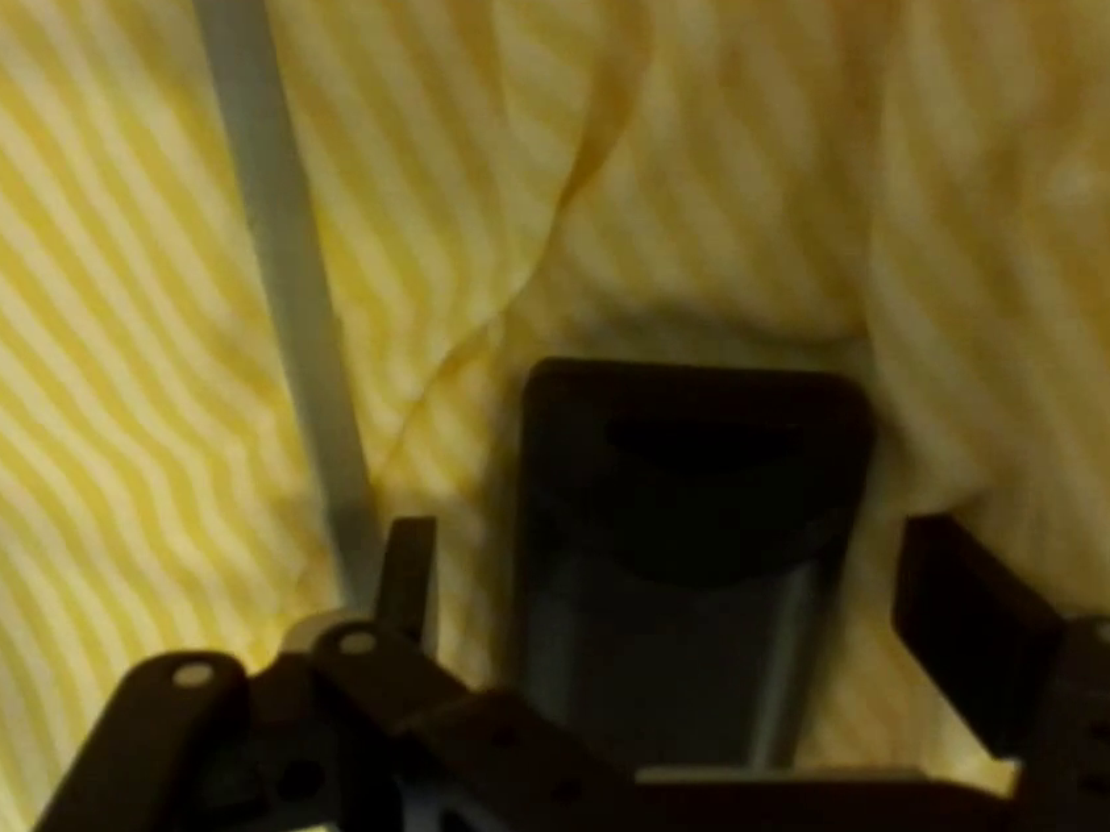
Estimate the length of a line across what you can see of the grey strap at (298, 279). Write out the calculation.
Real size ~ 1.0 cm
Endpoints: (264, 288), (325, 273)
Size in the image = sqrt((325 - 264)**2 + (288 - 273)**2) = 63 px
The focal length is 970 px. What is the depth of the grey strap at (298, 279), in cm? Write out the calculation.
Distance from the camera = focal length * real size / size in the image = 970 * 1.0 / 63 = 15.4 cm
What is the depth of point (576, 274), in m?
0.150
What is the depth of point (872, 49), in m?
0.131
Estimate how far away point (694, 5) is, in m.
0.128
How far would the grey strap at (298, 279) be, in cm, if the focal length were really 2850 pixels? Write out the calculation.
Distance from the camera = focal length * real size / size in the image = 2850 * 1.0 / 63 = 45.2 cm
